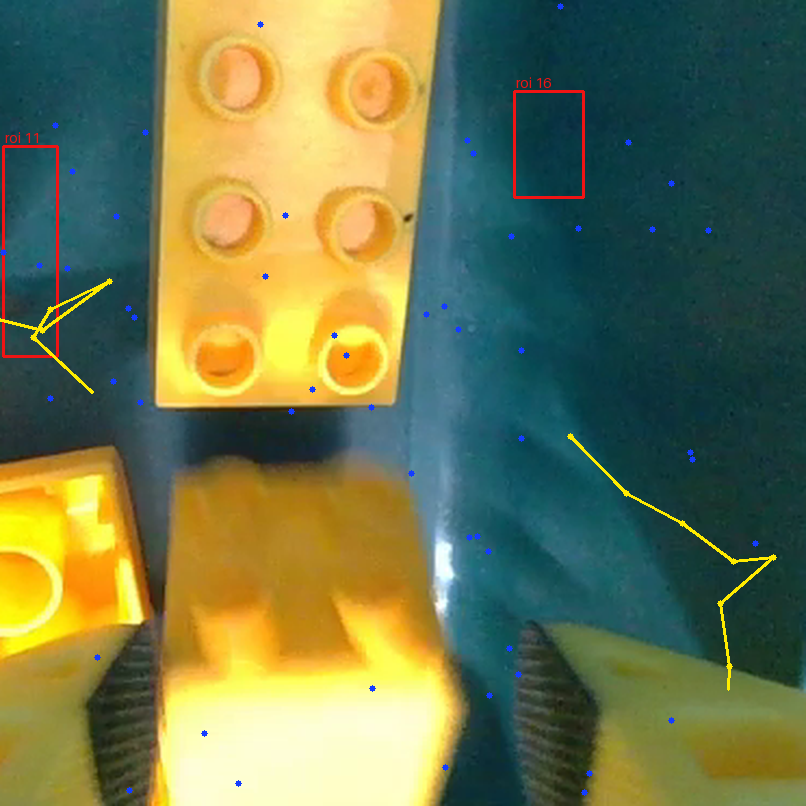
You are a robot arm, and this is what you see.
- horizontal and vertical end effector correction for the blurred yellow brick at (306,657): Left: 0.3 cm, then up: 0.7 cm
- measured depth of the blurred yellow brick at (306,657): 8.5 cm
